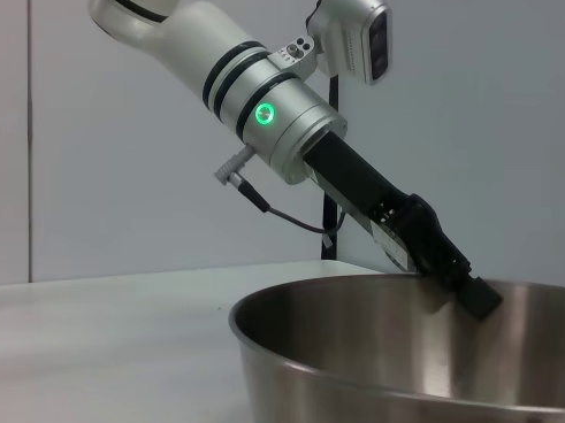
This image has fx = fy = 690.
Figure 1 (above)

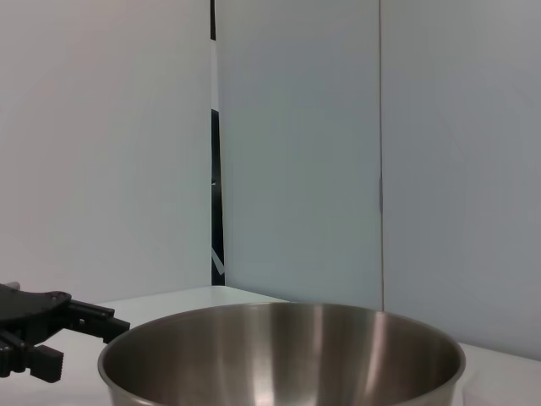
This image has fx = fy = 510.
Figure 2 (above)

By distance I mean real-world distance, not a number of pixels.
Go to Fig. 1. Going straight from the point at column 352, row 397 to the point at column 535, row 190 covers 547 mm.
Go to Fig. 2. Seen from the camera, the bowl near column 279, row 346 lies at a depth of 402 mm.
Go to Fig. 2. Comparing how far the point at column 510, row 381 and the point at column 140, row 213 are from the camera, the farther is the point at column 140, row 213.
